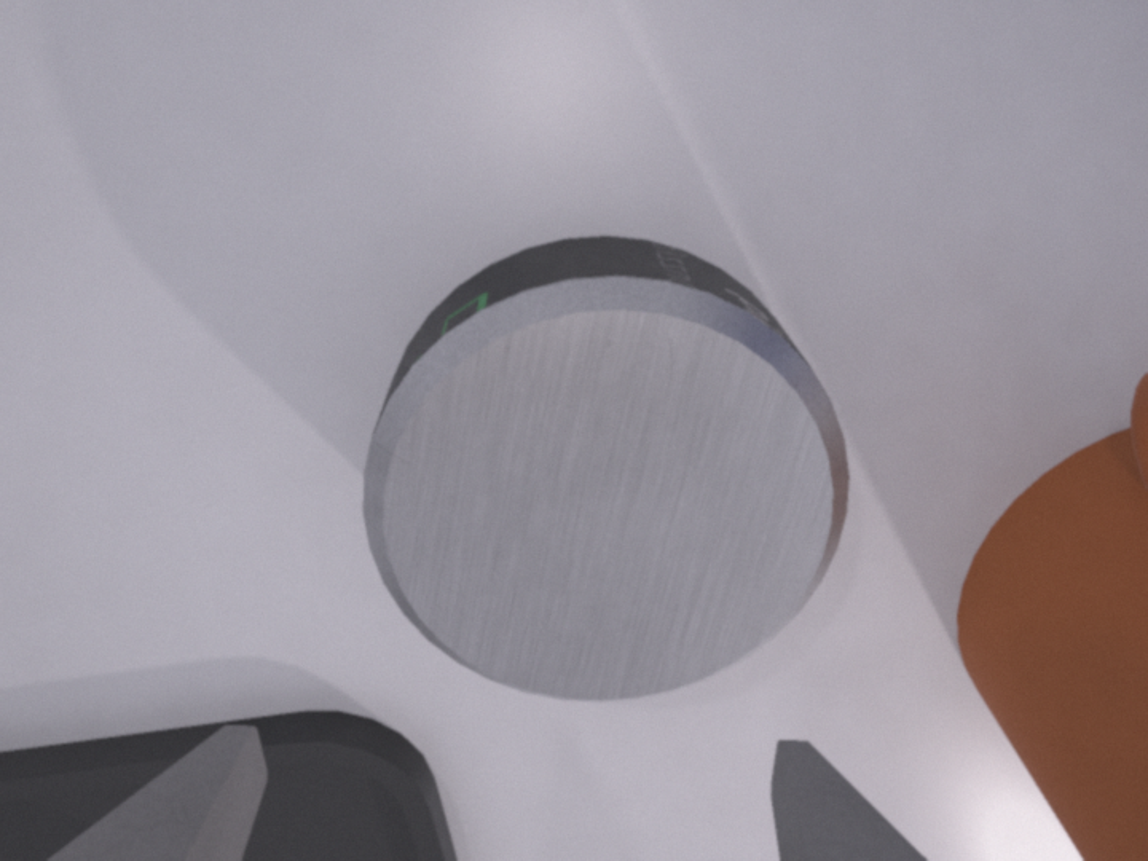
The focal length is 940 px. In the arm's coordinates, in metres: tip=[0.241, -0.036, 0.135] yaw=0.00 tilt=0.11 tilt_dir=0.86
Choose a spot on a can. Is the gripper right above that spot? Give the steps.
Can: pixel (603, 472)
Where the gripper would land: (521, 534)
Error right in the image ~ 0.014 m
Error up in the image ~ 0.012 m
Image right, in the arm's axes = (cos(yaw), sin(yaw)) = (cos(0.00), sin(0.00)) = (1.000, 0.000)
Image up, in the arm's axes = (-sin(yaw), cos(yaw)) = (0.000, 1.000)
Move = error right * image right + error up * image up = 0.014 * (1.000, 0.000) + 0.012 * (0.000, 1.000) = (0.014, 0.012) m
Goal = tip + move = (0.241, -0.036) + (0.014, 0.012) = (0.255, -0.024) m
Distance to move = sqrt(0.014**2 + 0.012**2) = 0.018 m
Lined up (within 0.02 m)? 0.018 < 0.02, so yes
